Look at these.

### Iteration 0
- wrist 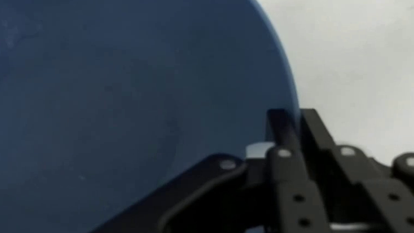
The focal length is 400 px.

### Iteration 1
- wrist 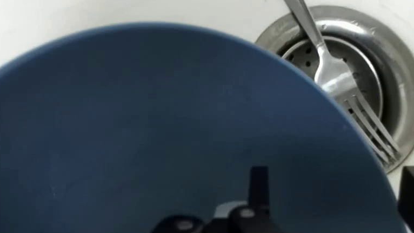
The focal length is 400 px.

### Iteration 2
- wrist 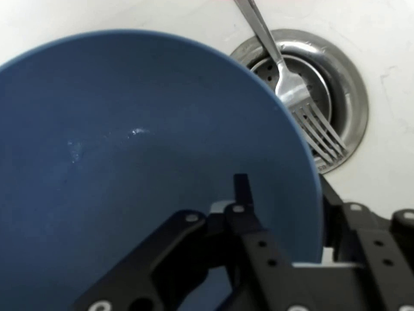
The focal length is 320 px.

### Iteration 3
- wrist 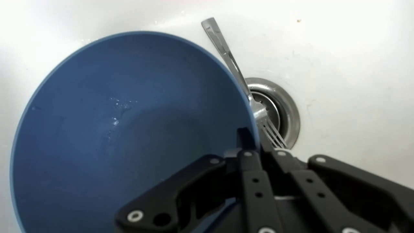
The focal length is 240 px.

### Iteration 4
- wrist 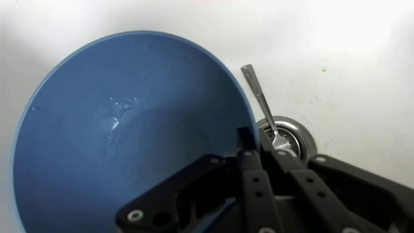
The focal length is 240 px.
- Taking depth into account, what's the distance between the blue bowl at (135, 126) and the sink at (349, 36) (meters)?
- 0.401 m
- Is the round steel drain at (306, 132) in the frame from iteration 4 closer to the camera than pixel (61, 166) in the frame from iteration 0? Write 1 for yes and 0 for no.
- 0
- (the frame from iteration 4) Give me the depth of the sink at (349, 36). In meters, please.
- 0.414 m
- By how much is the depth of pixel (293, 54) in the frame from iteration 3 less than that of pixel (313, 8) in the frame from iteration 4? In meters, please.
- 0.062 m
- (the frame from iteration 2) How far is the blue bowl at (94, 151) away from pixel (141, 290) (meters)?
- 0.118 m
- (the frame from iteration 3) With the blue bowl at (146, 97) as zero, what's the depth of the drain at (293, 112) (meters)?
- 0.120 m
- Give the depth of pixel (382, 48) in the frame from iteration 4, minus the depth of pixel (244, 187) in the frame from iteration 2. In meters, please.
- 0.262 m
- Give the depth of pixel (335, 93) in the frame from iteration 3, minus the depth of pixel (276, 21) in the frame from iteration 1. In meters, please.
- 0.075 m
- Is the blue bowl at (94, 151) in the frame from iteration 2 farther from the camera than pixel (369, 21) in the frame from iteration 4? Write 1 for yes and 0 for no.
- 0
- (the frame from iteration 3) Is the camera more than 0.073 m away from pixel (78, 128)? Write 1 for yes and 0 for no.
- 1
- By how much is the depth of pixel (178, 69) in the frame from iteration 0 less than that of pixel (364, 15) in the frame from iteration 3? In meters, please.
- 0.143 m
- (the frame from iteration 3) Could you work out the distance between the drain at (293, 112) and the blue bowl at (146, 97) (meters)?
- 0.202 m
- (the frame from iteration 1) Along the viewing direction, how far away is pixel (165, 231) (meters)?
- 0.113 m
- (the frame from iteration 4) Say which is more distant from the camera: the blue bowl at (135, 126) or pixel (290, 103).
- pixel (290, 103)
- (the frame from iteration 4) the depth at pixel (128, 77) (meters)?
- 0.180 m
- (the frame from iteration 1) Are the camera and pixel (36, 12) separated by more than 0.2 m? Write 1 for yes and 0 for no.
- 1
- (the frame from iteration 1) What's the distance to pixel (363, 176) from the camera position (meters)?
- 0.172 m
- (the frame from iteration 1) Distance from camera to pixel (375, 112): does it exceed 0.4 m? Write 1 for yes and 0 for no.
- 0
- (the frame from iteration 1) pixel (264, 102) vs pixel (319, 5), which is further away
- pixel (319, 5)
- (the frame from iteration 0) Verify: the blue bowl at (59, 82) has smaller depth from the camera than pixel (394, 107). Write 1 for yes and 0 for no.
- 1
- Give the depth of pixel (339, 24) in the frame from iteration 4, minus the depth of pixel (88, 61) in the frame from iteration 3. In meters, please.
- 0.245 m
